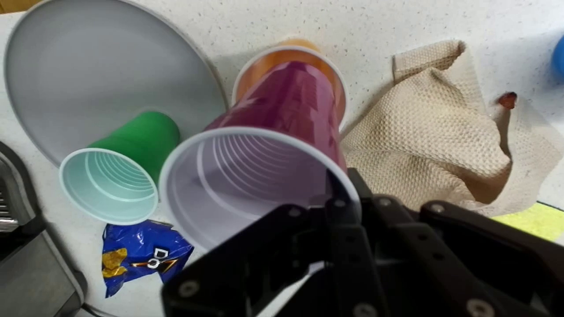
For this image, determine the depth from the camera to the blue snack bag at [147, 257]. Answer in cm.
47.4 cm or so.
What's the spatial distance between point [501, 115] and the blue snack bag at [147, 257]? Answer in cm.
Roughly 49.5 cm in a straight line.
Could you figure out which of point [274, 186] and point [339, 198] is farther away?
The more distant is point [274, 186].
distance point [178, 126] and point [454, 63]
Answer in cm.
It comes to 31.1 cm.
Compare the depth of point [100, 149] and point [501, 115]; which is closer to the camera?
Point [100, 149] is the nearer one.
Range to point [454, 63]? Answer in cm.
It's about 31.3 cm away.
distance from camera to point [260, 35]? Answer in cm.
33.8 cm or so.
